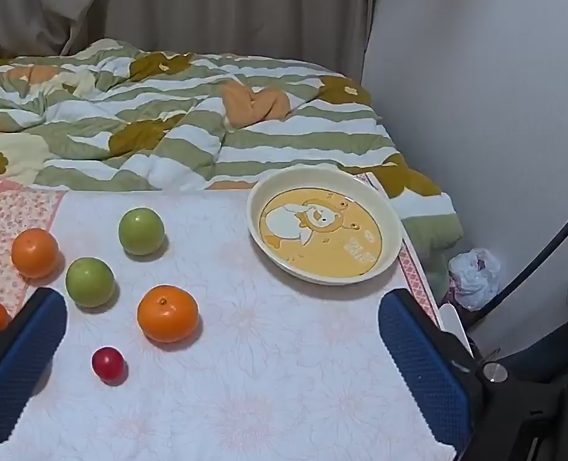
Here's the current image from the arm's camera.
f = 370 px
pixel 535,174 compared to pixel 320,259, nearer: Pixel 320,259.
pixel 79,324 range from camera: 333 mm.
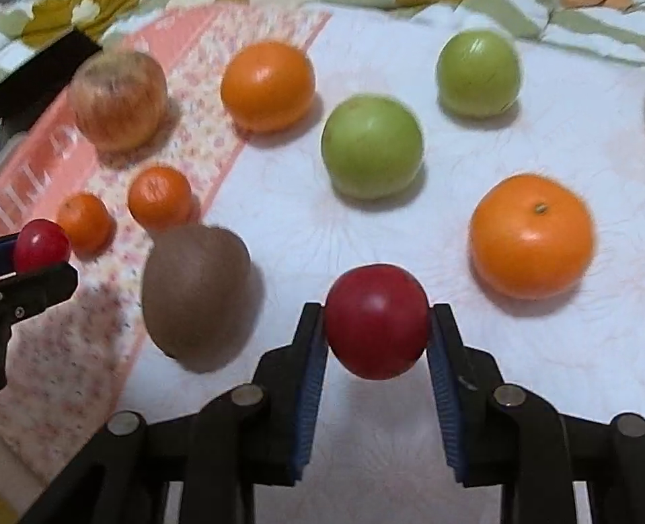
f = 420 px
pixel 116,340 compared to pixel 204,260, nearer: Pixel 204,260.
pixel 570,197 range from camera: 152 mm.
